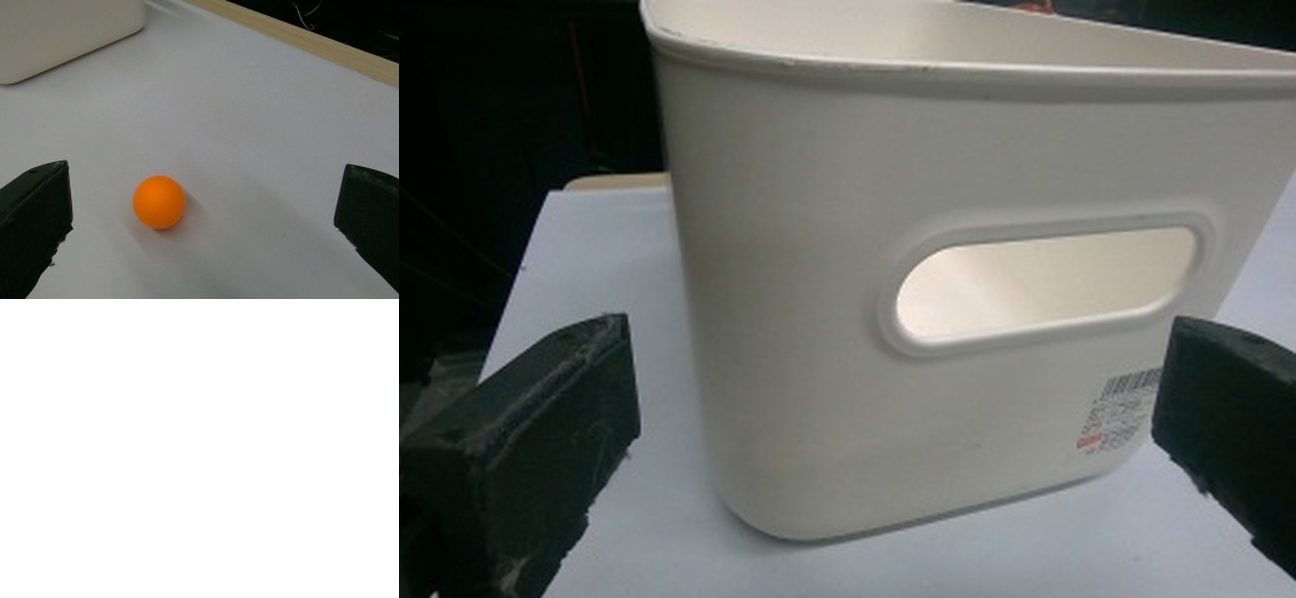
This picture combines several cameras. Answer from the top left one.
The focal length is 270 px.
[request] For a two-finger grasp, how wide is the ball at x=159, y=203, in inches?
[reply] ~1.5 in
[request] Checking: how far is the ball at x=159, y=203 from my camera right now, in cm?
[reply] ~19.5 cm
